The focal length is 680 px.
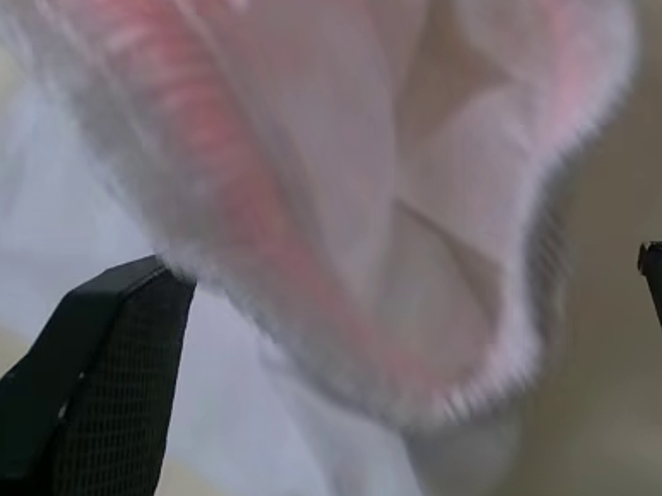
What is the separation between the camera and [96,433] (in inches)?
2.64

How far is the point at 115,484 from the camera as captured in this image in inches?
2.79

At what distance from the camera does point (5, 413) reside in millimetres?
62

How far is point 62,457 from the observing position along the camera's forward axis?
6.1cm

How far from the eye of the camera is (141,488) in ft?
0.256

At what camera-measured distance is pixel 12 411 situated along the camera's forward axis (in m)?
0.062
